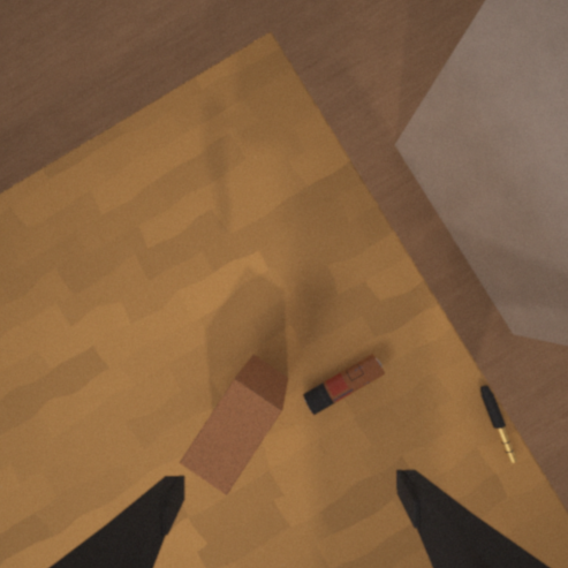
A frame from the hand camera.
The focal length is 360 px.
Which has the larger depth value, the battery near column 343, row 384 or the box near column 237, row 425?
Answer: the battery
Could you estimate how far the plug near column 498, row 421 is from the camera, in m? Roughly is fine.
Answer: 0.28 m
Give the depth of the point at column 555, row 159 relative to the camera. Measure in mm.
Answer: 524 mm
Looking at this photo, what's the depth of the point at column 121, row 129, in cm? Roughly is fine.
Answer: 31 cm
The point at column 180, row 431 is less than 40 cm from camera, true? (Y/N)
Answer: Y
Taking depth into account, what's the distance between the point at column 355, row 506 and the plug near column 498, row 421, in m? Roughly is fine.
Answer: 0.13 m
